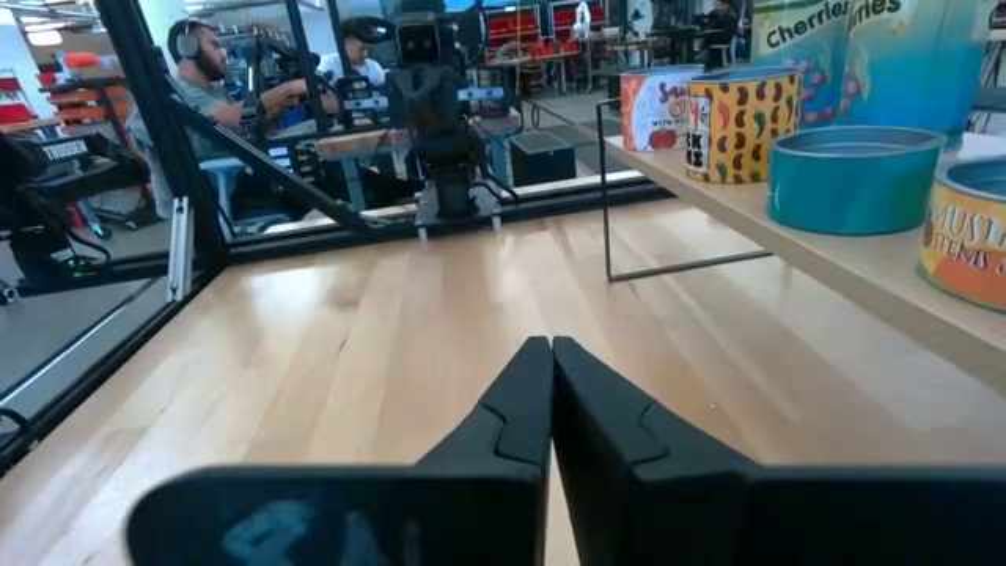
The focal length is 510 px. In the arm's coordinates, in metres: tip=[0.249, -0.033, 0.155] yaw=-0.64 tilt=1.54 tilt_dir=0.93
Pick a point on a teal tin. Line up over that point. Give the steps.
Teal tin: pixel (857, 178)
Going straight down, the gripper lands: below the image
Error right in the image ≈ 0.133 m
Error up in the image ≈ 0.106 m
Image right, in the arm's axes = (cos(yaw), sin(yaw)) = (cos(-0.64), sin(-0.64)) = (0.802, -0.597)
Image up, in the arm's axes = (-sin(yaw), cos(yaw)) = (0.597, 0.802)
Move = error right × image right + error up × image up = 0.133 × (0.802, -0.597) + 0.106 × (0.597, 0.802) = (0.170, 0.006) m
New position = tip + move = (0.249, -0.033) + (0.170, 0.006) = (0.419, -0.027) m
Length of the move = √(0.170² + 0.006²) = 0.170 m
Lined up before moving (within 0.02 m)? 0.170 ≥ 0.02, so no
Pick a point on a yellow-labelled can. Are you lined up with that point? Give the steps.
Yellow-labelled can: pixel (741, 121)
Going straight down, the gripper lands: below the image
Error right in the image ≈ 0.128 m
Error up in the image ≈ 0.201 m
Image right, in the arm's axes = (cos(yaw), sin(yaw)) = (cos(-0.64), sin(-0.64)) = (0.802, -0.597)
Image up, in the arm's axes = (-sin(yaw), cos(yaw)) = (0.597, 0.802)
Move = error right × image right + error up × image up = 0.128 × (0.802, -0.597) + 0.201 × (0.597, 0.802) = (0.223, 0.085) m
New position = tip + move = (0.249, -0.033) + (0.223, 0.085) = (0.472, 0.052) m
Length of the move = √(0.223² + 0.085²) = 0.239 m
Lined up (within 0.02 m)? 0.239 ≥ 0.02, so no
